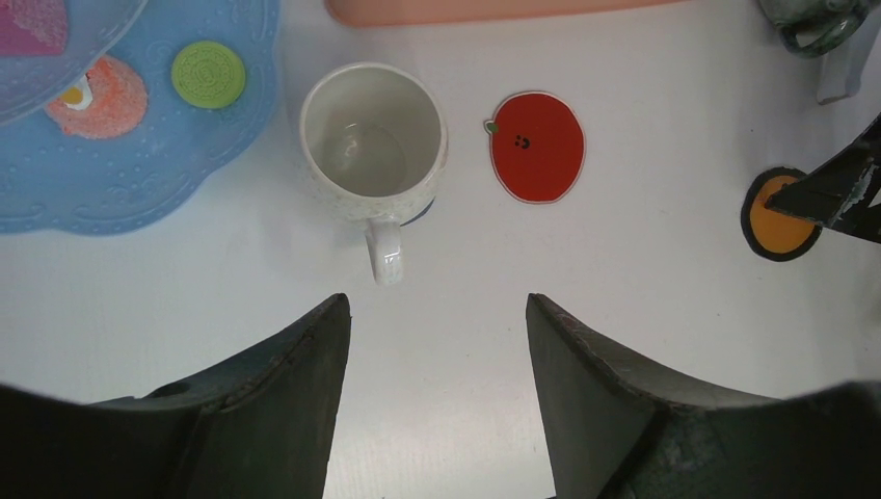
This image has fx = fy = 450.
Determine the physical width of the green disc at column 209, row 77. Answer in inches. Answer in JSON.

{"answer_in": 1.8}

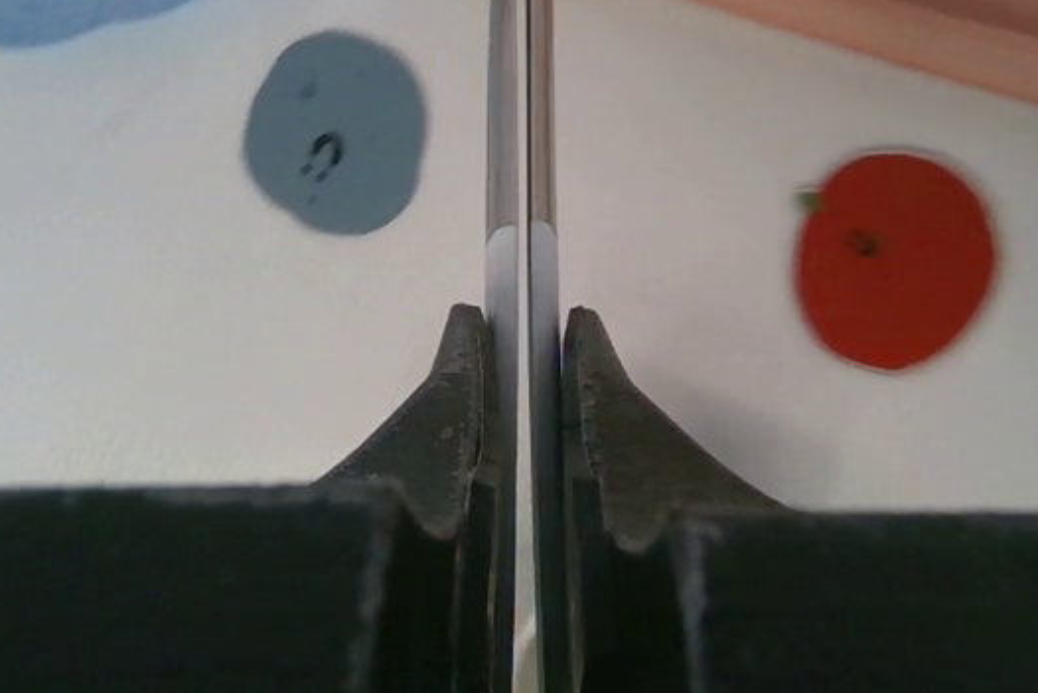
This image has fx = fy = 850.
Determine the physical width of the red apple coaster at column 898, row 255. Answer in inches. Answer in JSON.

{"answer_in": 3.0}

